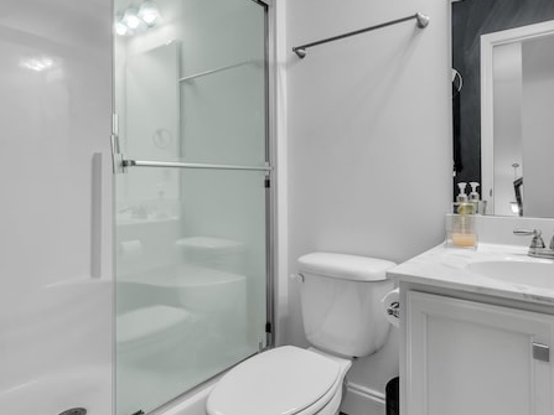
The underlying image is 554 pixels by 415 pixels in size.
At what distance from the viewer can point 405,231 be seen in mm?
1447

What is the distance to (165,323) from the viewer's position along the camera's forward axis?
156cm

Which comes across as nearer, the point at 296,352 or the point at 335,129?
the point at 296,352

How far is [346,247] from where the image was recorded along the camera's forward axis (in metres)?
1.64

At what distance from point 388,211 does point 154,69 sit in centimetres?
112

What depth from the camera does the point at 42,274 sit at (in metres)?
1.55

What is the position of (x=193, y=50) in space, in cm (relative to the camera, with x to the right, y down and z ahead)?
(-35, -68, 158)

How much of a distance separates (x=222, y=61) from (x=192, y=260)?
913mm

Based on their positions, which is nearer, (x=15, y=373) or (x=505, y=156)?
(x=505, y=156)

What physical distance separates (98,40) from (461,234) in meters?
1.61

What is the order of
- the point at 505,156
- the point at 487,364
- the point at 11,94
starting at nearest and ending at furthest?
the point at 487,364 < the point at 505,156 < the point at 11,94

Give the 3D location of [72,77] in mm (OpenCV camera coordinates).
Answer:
(-801, -525, 1533)

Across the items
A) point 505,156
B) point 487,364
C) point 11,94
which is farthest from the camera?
point 11,94

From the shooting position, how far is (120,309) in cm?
142

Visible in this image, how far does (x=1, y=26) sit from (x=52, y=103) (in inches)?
11.2

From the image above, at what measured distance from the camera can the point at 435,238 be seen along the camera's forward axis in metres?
1.37

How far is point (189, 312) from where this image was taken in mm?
1636

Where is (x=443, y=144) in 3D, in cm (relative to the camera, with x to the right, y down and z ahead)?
(66, -25, 133)

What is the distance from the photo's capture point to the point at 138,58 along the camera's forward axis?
56.5 inches

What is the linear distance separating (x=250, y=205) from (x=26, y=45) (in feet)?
3.48

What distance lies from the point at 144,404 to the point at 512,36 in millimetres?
1912

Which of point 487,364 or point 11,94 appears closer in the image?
point 487,364

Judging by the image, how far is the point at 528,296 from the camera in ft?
2.34
